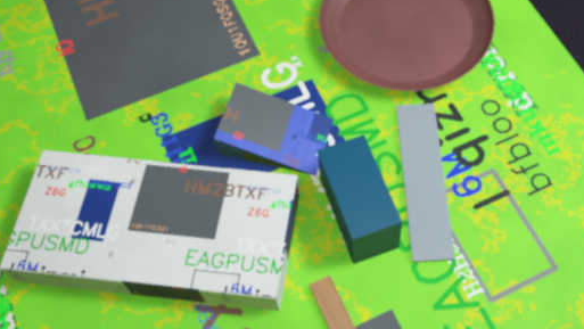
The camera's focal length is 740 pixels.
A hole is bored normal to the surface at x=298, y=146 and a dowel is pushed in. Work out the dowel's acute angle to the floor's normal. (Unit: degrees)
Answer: 18
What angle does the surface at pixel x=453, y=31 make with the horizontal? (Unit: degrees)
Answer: 0
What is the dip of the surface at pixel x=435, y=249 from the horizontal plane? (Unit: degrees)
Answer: 0
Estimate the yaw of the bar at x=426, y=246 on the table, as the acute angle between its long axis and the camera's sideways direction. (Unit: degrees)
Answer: 89
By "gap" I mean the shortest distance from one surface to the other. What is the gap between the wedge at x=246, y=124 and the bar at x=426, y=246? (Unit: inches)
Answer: 2
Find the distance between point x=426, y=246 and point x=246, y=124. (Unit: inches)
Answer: 6
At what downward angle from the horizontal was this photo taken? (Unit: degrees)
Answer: 62
